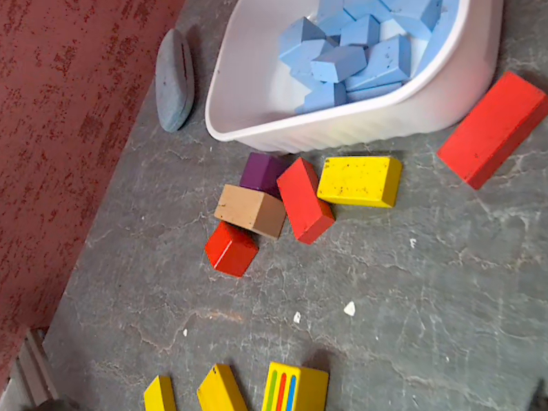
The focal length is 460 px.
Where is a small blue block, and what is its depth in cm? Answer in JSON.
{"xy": [338, 63], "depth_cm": 34.7}
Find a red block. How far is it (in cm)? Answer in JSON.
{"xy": [513, 105], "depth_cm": 25.6}
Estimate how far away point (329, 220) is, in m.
0.339
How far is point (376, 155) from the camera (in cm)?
33.5
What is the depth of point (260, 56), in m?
0.453
